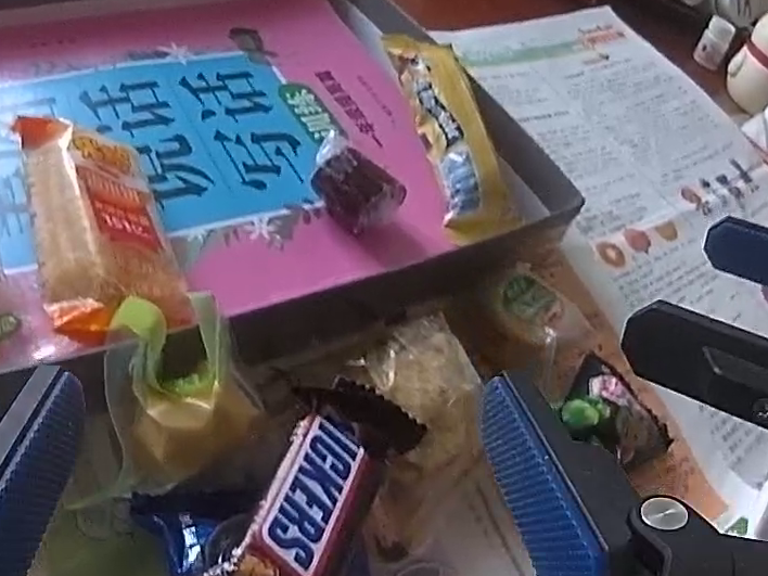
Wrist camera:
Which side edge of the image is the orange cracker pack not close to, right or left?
right
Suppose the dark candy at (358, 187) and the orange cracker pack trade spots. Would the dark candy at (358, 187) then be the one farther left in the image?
yes
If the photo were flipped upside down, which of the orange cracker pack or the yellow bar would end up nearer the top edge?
the orange cracker pack
